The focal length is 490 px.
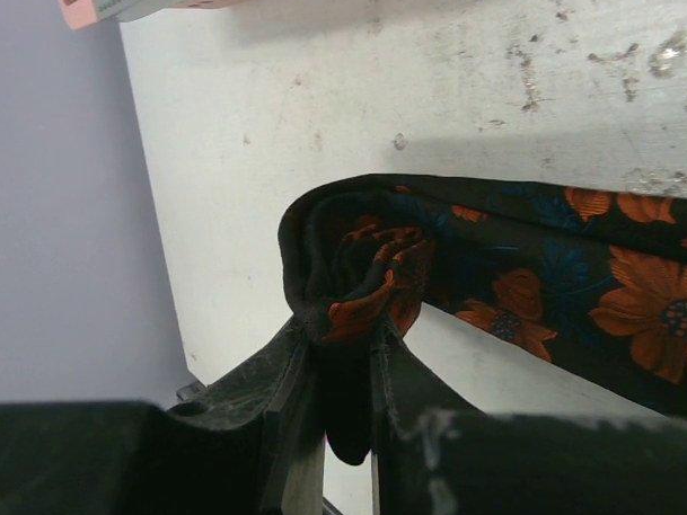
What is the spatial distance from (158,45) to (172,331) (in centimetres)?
31.5

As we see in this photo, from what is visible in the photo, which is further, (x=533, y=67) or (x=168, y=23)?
(x=168, y=23)

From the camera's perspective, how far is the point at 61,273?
0.496 meters

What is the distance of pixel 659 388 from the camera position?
129mm

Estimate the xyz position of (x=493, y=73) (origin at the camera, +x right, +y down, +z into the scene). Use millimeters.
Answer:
(49, -59, 156)

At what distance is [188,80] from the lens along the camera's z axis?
1.171ft

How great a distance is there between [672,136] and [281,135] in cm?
19.5

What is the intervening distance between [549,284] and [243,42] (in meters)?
0.223

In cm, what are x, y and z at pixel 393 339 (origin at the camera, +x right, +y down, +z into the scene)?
(1.1, 1.9, 11.2)

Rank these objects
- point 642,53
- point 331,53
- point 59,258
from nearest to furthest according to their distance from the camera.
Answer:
point 642,53 → point 331,53 → point 59,258

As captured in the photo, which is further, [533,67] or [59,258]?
[59,258]

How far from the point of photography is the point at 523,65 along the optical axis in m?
0.147

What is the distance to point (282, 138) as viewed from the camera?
0.886 feet

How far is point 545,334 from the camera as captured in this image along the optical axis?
15.2 cm

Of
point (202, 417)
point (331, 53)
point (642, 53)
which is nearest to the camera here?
point (202, 417)

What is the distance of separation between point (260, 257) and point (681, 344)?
25.3cm

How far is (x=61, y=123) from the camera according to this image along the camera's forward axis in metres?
0.476

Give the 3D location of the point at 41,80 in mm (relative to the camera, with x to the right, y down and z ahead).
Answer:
(-279, -164, 460)

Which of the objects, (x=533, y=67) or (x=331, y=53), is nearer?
(x=533, y=67)

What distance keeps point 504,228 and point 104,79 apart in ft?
1.550

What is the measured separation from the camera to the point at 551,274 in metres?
0.144

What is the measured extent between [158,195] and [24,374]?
0.224 m

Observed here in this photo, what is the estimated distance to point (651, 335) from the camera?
126mm
